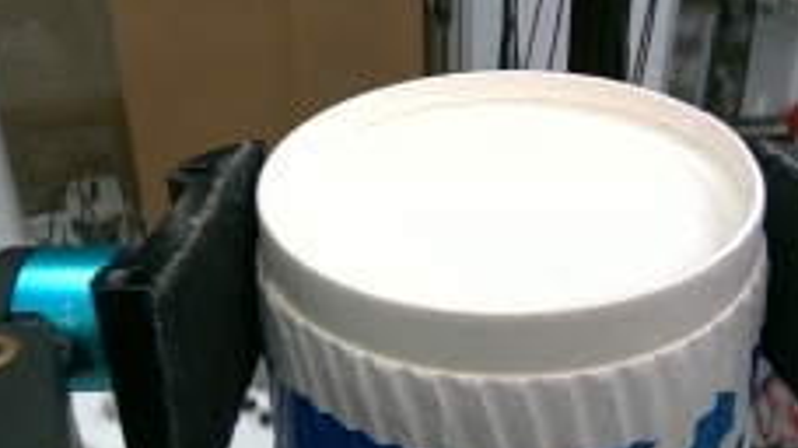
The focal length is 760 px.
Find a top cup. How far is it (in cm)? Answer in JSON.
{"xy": [516, 344], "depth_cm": 7.1}
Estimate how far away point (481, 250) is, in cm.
8.1
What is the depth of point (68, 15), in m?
2.037
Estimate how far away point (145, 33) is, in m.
1.688
